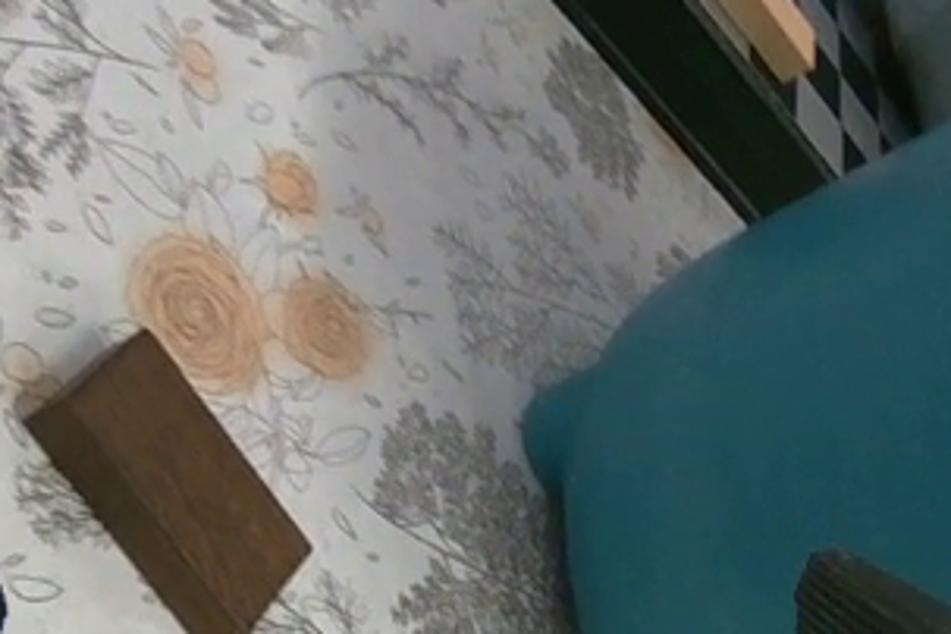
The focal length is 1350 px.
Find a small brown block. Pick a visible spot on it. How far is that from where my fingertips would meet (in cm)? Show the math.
Where the fingertips would meet: pixel (400, 564), depth ≈ 14.9 cm
Small brown block: pixel (142, 450), depth ≈ 26.3 cm
Forward = object depth - fingertip depth = 26.3 - 14.9 = 11.4 cm
Right of the fingertips ≈ -5.2 cm
Down from the fingertips ≈ -0.8 cm
Straight-line distance = √(forward² + right² + down²) = √(11.4² + (-5.2)² + (-0.8)²) = 12.6 cm
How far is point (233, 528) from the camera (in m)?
0.274
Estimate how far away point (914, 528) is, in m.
0.284
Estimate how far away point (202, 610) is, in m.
0.269
